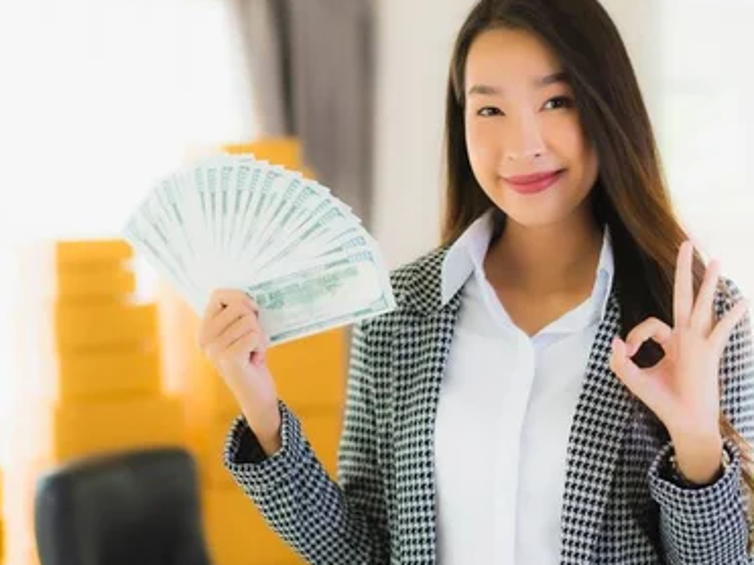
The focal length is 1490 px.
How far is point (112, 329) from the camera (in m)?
3.408
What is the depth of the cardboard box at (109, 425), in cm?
343.2
